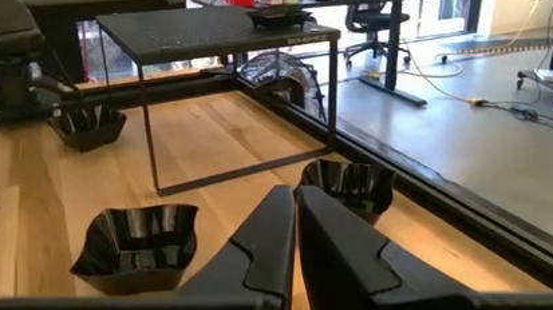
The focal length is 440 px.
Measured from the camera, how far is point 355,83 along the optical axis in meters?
3.689

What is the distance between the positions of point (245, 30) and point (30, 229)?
1.001 feet

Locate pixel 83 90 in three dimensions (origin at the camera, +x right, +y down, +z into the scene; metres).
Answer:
(-0.339, -0.114, 0.744)

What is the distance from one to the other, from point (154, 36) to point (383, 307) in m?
0.469

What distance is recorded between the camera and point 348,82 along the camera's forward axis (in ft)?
12.220

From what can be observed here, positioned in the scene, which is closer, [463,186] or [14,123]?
[14,123]

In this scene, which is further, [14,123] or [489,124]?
[489,124]

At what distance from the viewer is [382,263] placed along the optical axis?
68mm

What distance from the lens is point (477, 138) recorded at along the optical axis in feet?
8.761

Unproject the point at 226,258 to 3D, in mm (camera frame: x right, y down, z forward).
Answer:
(-8, 16, 69)

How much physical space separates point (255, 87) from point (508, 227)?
469mm

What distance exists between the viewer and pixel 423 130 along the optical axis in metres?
2.789

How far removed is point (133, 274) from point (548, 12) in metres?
5.696

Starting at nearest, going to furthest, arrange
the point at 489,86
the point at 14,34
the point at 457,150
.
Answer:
the point at 14,34
the point at 457,150
the point at 489,86

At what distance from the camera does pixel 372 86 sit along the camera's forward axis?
11.808ft

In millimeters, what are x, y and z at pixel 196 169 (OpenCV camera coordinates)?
(-95, 16, 511)

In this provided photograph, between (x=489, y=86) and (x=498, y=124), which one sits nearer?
(x=498, y=124)

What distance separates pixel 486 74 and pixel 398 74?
764mm

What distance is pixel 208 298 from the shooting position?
37mm

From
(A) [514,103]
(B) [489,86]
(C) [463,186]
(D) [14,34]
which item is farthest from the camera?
(B) [489,86]

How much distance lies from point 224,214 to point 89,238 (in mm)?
128

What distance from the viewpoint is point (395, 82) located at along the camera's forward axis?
3.477 meters

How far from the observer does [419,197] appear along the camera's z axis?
436 mm
